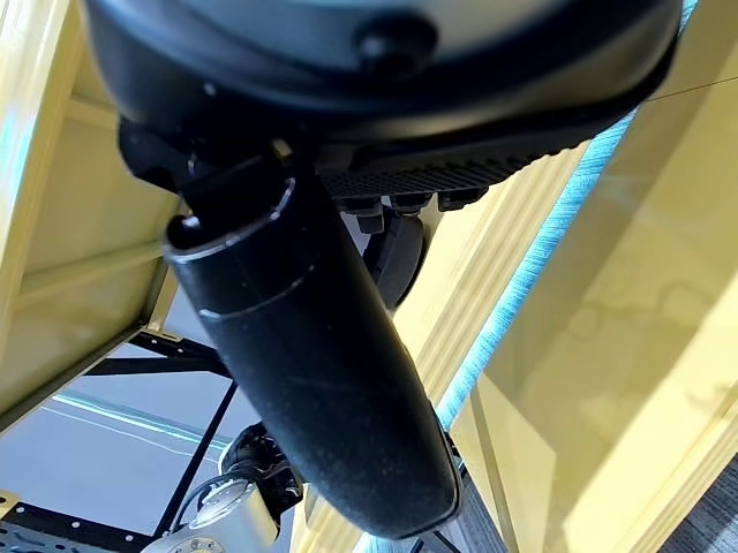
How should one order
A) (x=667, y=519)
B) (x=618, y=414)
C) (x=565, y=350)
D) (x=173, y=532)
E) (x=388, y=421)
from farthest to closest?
(x=565, y=350) > (x=618, y=414) > (x=667, y=519) > (x=173, y=532) > (x=388, y=421)

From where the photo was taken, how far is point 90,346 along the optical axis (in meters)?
0.59

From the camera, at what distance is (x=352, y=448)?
6.3 cm

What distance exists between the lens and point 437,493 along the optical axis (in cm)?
7.3

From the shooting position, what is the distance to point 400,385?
0.07m

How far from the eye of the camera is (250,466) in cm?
36.0

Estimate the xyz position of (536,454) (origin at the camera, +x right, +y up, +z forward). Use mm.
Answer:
(292, -298, 609)

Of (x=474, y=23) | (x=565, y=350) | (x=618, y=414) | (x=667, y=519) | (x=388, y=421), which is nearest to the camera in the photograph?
(x=474, y=23)

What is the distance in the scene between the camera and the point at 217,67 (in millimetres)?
45

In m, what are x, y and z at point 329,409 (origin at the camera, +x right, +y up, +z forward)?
(-0.007, -0.022, 0.060)

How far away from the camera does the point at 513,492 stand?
0.63 meters

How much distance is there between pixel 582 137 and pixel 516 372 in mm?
761

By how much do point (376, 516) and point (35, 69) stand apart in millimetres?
367

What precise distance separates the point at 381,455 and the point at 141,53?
2.82 inches

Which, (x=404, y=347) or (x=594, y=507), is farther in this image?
(x=594, y=507)

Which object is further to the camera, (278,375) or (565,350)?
(565,350)

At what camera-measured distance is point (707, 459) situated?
1.277ft

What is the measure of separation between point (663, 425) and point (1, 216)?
72.9 centimetres

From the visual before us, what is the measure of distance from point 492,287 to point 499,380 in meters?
0.55

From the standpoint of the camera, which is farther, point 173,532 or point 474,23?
point 173,532

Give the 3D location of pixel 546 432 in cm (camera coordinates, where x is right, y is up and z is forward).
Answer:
(30.8, -26.0, 60.9)

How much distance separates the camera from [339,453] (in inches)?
2.48
